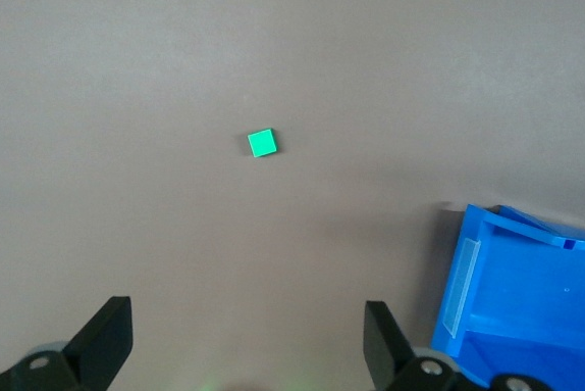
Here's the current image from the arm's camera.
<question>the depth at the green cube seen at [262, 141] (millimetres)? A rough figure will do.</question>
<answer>589</answer>
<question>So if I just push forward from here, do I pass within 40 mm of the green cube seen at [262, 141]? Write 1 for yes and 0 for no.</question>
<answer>0</answer>
